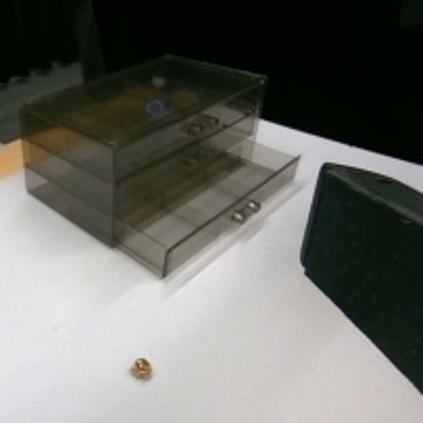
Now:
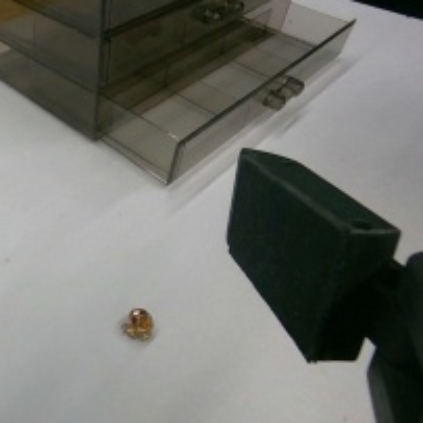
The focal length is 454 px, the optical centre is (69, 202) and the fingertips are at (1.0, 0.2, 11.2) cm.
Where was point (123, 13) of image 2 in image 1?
[128, 166]
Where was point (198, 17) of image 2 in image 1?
[182, 161]
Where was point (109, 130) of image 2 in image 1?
[122, 240]
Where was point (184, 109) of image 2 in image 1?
[176, 223]
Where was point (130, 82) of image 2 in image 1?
[139, 204]
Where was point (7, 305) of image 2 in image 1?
[54, 358]
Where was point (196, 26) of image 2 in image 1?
[182, 166]
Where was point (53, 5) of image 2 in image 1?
[82, 160]
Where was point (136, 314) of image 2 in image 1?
[139, 362]
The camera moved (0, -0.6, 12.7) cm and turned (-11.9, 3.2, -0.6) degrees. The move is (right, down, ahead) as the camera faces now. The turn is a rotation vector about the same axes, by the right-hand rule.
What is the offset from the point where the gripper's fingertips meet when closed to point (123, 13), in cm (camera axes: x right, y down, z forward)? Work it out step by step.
Same point in image 1: (128, 166)
Lens distortion: small
Corrected for the turn = (128, 166) rotated by (11.9, -3.2, 0.6) degrees = (105, 69)
Shift in y = 69 − 13 = 56 px
Pixels from centre = 69 − 202 = -133 px
Depth = (focal length × move down − pixels from centre × move ahead) / shift = (454 × (-0.6) − (-133) × 12.7) / 56 = (-272.4 − (-1689.1)) / 56 = 1416.7 / 56 = 25.3 cm
Right of the camera = (x − centre x) × depth / focal length = (123 − 69) × 25.3 / 454 = 3.0 cm
Down from the camera = (y − centre y) × depth / focal length = (13 − 202) × 25.3 / 454 = -10.5 cm
From the fingertips = (right, down, depth) − fingertips = (3.0, -10.5, 25.3) − (1.0, 0.2, 11.2) = (2.0, -10.7, 14.1) cm
Is that point where the fingertips would close? no
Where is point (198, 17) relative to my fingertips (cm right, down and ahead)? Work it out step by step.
Same point in image 1: (182, 161)
Lens distortion: small
Corrected for the turn = (182, 161) rotated by (11.9, -3.2, 0.6) degrees = (160, 65)
Shift in y = 65 − 17 = 48 px
Pixels from centre = 65 − 202 = -137 px
Depth = (focal length × move down − pixels from centre × move ahead) / shift = (454 × (-0.6) − (-137) × 12.7) / 48 = (-272.4 − (-1739.9)) / 48 = 1467.5 / 48 = 30.6 cm
Right of the camera ≈ 8.8 cm
Down from the camera ≈ -12.6 cm
From the fingertips = (right, down, depth) − fingertips = (8.8, -12.6, 30.6) − (1.0, 0.2, 11.2) = (7.8, -12.8, 19.4) cm
Is that point where the fingertips would close? no
